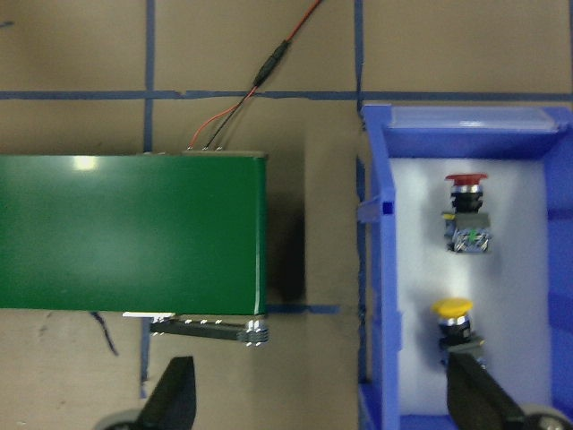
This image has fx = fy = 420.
Which is closest to the camera between the spot at 326,262 and the spot at 187,361?
Answer:
the spot at 187,361
how far is it the spot at 279,34 to the spot at 326,262
(in cm)
Answer:
26.1 cm
Who's closer to the camera, the spot at 381,321 or the spot at 47,94?
Answer:
the spot at 381,321
the spot at 279,34 further than 59 cm from cam
Reply YES or NO.
Answer:
NO
Tell me the distance between the spot at 122,88 and the spot at 551,331. (in cm)
Answer:
52.6 cm
What depth does the camera see the spot at 551,331 at in cm?
Answer:
41.5 cm
Say how far the spot at 381,321 is from the spot at 187,361. (in cm)
Answer:
21.5 cm
Would you say the spot at 122,88 sits under 20 cm away from the camera? Reply YES or NO.
Answer:
NO
